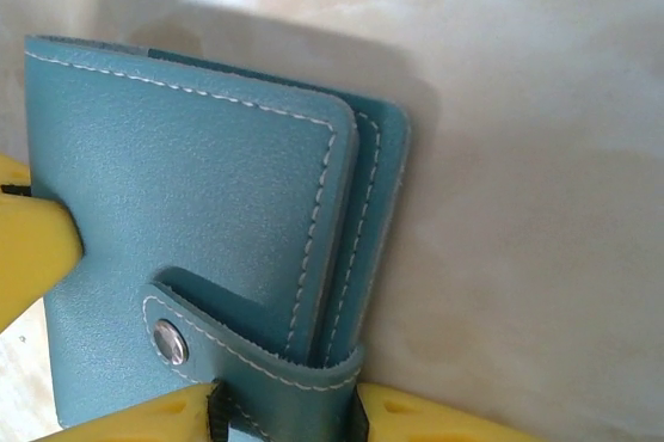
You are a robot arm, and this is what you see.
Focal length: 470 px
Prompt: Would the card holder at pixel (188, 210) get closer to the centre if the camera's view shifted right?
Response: no

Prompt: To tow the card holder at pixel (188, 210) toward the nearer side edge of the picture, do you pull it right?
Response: no

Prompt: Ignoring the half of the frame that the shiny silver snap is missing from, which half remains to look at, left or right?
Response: left

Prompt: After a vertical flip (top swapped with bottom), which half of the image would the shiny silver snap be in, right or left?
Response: left

